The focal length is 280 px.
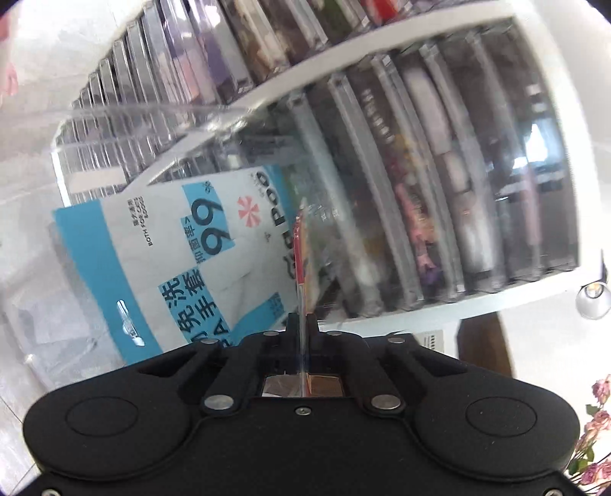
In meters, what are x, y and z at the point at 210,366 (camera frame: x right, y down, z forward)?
(-0.027, 0.035, 0.077)

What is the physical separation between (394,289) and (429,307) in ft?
0.13

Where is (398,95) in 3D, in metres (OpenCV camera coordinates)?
(0.081, -0.130, 0.202)

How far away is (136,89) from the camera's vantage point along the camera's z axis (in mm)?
294

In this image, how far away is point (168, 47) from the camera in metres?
0.26

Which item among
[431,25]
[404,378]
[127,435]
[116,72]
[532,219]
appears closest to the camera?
[127,435]

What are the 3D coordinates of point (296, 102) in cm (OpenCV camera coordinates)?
(-0.4, -13.5, 23.3)

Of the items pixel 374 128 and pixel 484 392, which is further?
pixel 374 128

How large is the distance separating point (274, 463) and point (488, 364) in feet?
0.88

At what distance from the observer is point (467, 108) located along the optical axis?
0.18 m

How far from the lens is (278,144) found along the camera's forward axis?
25.9cm

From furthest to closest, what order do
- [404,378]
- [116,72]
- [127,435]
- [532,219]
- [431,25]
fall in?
[116,72] > [532,219] > [431,25] > [404,378] > [127,435]

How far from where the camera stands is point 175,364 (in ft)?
0.24

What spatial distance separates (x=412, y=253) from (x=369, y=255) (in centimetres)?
4.1

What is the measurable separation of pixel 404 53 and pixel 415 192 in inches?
4.86

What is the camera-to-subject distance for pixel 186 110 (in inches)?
11.18

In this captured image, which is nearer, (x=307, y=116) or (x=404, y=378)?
(x=404, y=378)

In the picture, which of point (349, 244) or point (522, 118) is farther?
point (349, 244)

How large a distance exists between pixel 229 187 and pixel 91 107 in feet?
1.25

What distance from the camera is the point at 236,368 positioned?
0.235 feet

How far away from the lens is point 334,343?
98mm

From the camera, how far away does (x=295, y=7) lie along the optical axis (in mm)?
194

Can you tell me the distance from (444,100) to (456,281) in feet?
0.54
